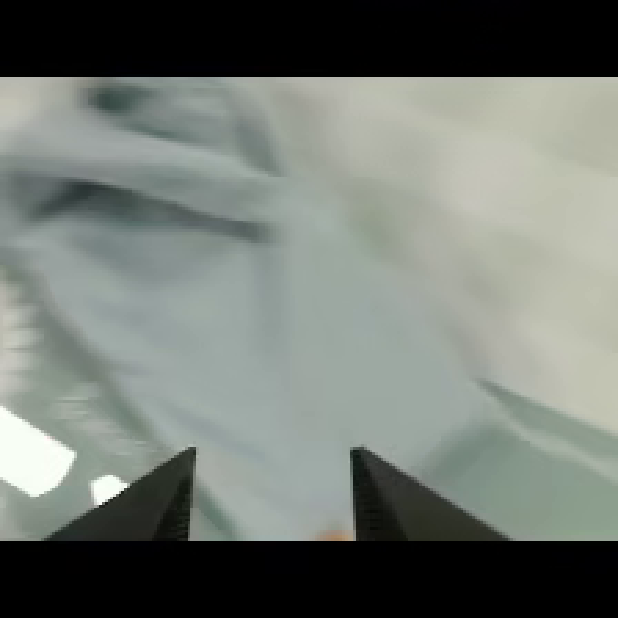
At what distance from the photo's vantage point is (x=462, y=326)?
0.328 m

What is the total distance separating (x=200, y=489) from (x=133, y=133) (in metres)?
0.223

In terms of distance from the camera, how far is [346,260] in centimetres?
34.3

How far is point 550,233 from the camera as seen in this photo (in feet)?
0.991

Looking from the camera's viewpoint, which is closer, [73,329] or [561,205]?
[561,205]

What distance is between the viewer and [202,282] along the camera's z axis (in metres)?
0.376

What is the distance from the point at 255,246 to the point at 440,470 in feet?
0.530

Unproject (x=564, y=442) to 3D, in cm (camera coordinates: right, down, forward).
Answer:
(15.1, 5.1, 32.3)

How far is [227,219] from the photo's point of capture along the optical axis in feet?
1.195

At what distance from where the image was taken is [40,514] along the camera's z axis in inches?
17.93

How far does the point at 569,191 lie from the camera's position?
11.59 inches

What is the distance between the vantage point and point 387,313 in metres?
0.341

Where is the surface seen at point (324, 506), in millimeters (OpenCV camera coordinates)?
(33, 97, 374)

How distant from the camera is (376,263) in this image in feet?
1.107

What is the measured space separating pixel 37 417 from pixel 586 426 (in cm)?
34.4

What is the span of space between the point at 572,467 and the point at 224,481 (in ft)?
0.644

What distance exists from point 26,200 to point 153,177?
98mm

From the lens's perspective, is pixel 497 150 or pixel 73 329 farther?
pixel 73 329

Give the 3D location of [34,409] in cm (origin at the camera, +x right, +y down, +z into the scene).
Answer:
(-16.3, 4.6, 44.1)

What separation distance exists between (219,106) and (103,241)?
111 millimetres
